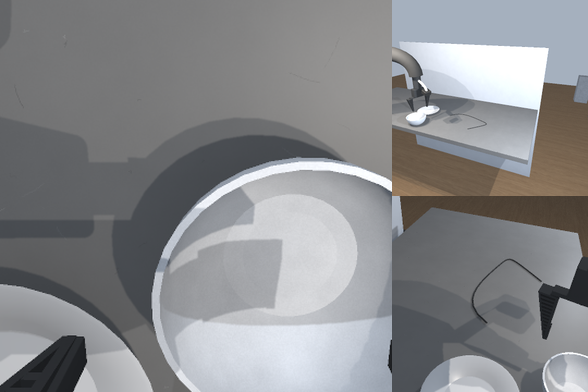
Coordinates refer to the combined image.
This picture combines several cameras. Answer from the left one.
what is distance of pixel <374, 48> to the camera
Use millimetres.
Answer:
~201 mm
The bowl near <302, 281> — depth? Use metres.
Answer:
~0.23 m
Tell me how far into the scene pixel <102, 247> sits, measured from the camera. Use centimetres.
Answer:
~24 cm
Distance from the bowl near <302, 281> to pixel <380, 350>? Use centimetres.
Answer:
~5 cm
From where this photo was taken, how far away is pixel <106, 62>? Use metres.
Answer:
~0.21 m
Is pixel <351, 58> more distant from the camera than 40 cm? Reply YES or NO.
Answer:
NO
